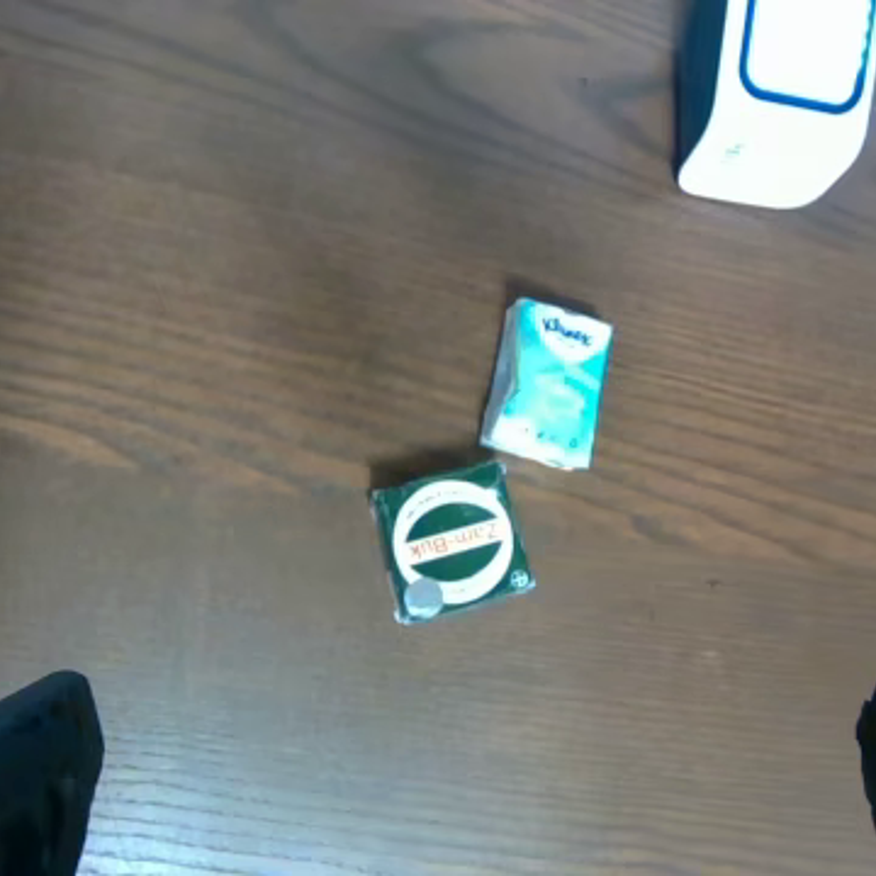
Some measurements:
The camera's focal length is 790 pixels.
How far must you still advance to be level with the teal packet at (551,368)? Round it.
11 inches
Should the jaws be shifted right to match up with the teal packet at (551,368)? Return a boolean.
True
